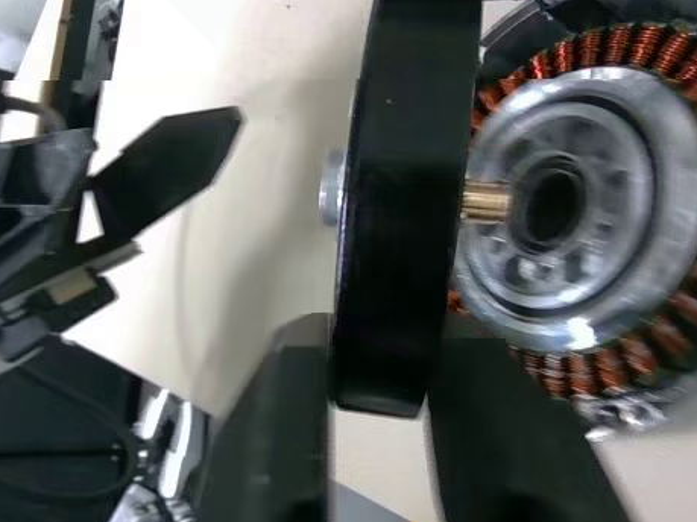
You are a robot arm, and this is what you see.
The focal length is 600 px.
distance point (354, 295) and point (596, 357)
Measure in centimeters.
7.3 centimeters.
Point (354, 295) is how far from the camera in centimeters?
7.8 centimeters.
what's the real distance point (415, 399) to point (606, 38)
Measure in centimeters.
9.3 centimeters.
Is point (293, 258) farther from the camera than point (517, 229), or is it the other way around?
Point (293, 258).
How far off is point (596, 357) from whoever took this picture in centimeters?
12.8 centimeters.
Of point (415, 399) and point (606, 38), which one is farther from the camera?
Point (606, 38).
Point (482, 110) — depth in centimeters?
15.0 centimeters.
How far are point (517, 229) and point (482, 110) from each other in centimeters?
3.2 centimeters.
